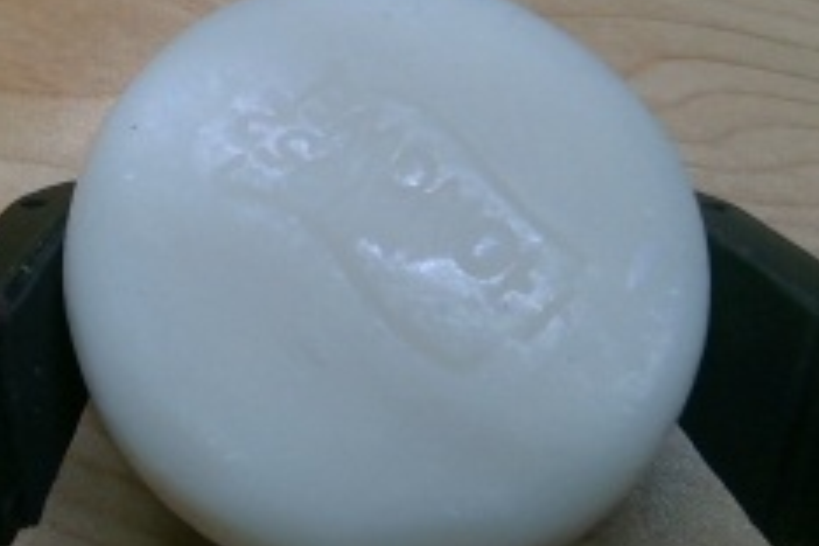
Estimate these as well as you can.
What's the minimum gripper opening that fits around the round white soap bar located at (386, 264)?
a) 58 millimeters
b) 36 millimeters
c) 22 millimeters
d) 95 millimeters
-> a)
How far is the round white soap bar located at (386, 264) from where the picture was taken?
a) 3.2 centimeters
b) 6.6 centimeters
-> b)
